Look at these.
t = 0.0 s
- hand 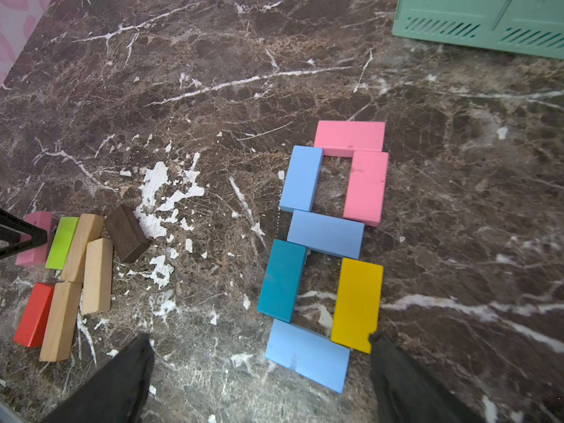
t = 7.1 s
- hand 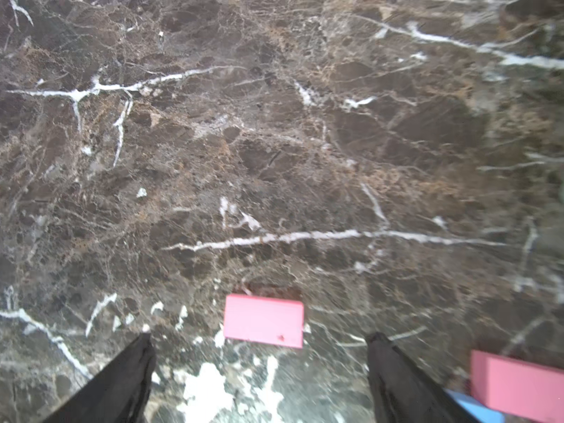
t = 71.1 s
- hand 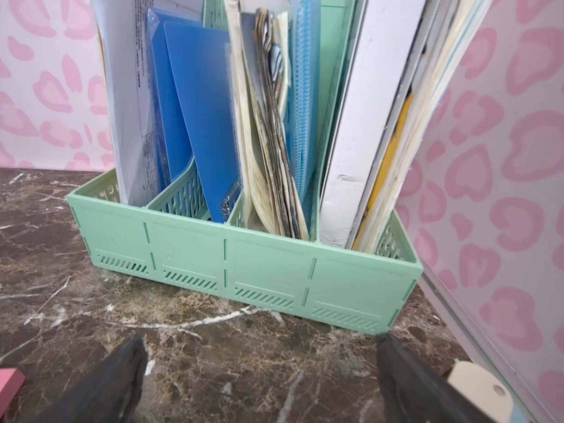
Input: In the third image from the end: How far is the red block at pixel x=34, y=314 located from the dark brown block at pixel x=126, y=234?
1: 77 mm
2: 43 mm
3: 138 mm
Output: 3
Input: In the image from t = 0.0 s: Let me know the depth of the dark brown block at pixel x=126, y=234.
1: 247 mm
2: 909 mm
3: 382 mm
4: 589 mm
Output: 1
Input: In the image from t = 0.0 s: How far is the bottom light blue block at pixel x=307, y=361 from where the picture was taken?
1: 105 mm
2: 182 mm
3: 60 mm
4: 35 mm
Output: 2
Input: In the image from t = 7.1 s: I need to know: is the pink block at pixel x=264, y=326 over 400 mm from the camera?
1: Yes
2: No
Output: 2
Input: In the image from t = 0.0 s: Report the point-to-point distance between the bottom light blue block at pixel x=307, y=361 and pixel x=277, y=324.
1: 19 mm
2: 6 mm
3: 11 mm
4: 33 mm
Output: 4
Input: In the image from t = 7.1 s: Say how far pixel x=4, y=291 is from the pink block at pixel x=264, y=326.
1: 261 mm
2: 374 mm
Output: 1
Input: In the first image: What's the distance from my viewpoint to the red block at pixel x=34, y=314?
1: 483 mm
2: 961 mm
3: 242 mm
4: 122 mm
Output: 3
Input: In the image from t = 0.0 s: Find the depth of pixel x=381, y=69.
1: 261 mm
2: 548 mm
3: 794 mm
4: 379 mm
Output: 1
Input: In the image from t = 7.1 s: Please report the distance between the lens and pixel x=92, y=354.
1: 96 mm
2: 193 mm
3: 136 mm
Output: 2
